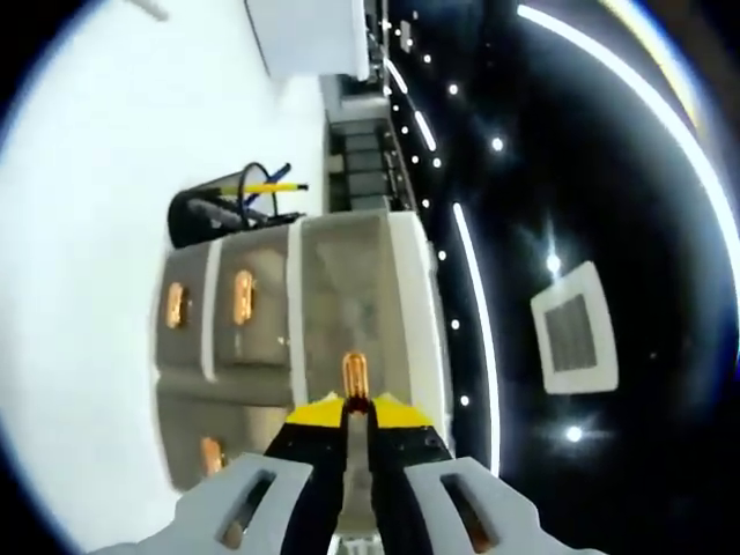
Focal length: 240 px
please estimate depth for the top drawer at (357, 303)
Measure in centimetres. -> Estimated at 15 cm.
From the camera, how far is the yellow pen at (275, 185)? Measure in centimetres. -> Roughly 23 cm.
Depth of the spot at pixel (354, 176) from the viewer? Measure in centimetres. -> Estimated at 518 cm.
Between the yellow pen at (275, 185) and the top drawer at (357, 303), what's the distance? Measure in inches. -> roughly 7 in
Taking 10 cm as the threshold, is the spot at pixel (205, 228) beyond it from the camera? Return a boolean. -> true
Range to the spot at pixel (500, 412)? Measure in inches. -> Roughly 112 in.
